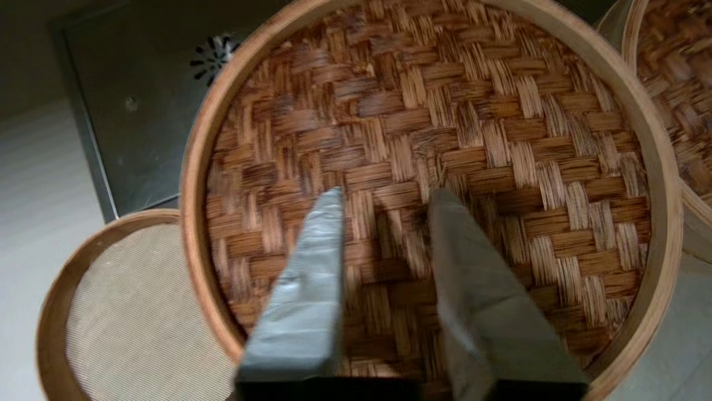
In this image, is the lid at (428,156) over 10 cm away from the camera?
yep
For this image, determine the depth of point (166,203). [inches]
about 18.1 in
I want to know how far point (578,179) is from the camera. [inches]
about 7.5 in
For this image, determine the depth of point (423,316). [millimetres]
about 183 mm
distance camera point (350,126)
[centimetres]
about 20.5 cm
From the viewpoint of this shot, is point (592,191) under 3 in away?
nope
